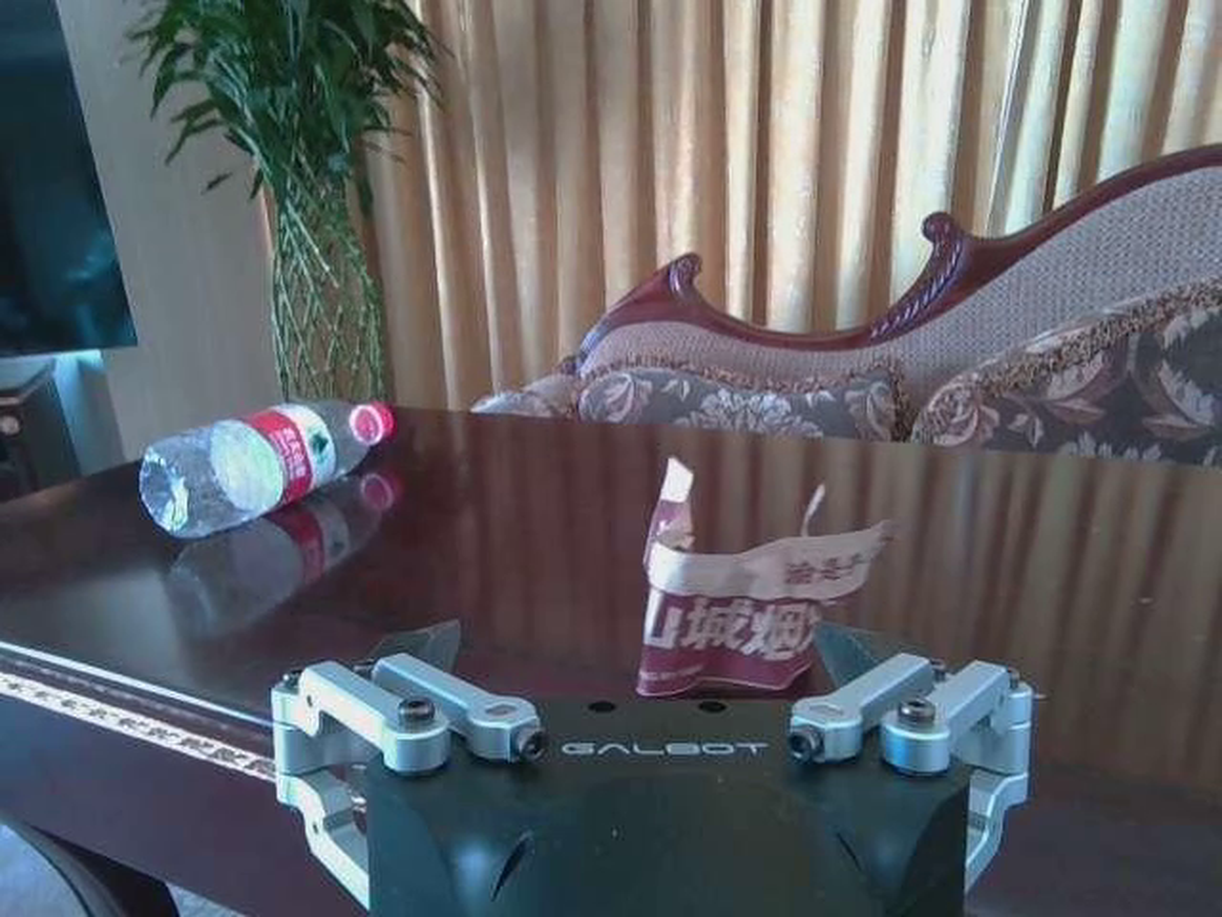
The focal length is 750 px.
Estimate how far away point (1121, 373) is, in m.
1.302
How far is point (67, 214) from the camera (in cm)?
201.1
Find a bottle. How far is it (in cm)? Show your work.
Location: (210, 478)
Edge pixels: (254, 416), (282, 505)
Apparent size = sqrt((282 - 254)^2 + (505 - 416)^2) = 93 px
Real size ≈ 6.3 cm
Depth = focal length * real size / apparent size = 750 * 6.3 / 93 = 50.8 cm
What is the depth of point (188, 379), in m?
2.632
